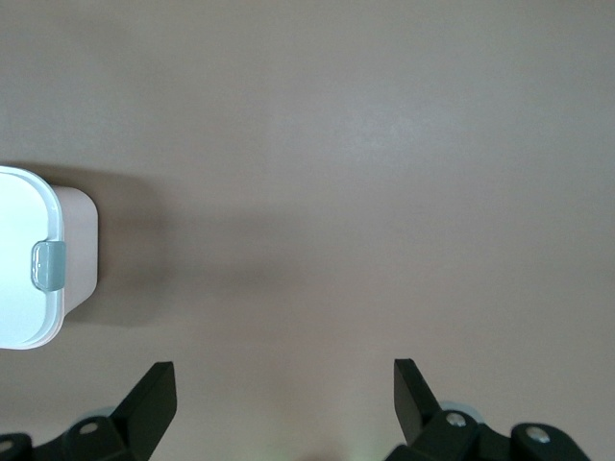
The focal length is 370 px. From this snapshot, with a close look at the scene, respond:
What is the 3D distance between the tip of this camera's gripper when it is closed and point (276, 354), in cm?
52.5

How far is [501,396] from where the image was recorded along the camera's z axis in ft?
2.20

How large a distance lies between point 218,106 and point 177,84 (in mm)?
73

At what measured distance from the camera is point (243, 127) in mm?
594

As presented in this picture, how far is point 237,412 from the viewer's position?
68.3cm

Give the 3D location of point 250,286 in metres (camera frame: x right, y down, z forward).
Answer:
(-0.102, 0.094, 0.640)

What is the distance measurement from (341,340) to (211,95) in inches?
18.27

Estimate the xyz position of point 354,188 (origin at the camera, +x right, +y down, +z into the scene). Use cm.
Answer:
(7.2, -7.1, 60.9)

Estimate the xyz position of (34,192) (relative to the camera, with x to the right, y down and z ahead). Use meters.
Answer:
(-0.343, -0.049, 0.458)

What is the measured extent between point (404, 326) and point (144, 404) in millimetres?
582

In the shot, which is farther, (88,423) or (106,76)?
(106,76)

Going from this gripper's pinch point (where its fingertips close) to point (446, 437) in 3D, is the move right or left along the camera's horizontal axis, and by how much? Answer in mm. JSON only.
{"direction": "right", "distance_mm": 47}

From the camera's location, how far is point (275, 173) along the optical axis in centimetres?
60.6

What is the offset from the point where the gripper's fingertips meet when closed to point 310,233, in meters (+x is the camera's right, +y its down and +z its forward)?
(0.013, -0.057, 0.459)

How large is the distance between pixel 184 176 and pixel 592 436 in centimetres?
86.7

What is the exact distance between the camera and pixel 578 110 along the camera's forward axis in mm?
583

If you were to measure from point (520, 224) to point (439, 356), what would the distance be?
10.53 inches

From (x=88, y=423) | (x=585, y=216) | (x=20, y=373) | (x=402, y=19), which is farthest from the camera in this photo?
(x=20, y=373)

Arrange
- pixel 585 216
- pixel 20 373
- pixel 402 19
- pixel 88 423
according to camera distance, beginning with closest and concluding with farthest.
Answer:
pixel 88 423
pixel 402 19
pixel 585 216
pixel 20 373

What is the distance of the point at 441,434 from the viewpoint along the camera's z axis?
0.322ft

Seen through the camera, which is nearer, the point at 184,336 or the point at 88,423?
the point at 88,423

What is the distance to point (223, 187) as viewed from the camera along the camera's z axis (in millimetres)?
612

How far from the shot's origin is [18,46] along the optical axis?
1.889 ft

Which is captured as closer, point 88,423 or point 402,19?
point 88,423

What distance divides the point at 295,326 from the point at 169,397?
51.5cm

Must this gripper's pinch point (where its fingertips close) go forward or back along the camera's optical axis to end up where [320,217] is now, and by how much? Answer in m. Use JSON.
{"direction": "forward", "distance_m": 0.454}

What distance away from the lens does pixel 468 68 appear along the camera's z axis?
1.884 feet
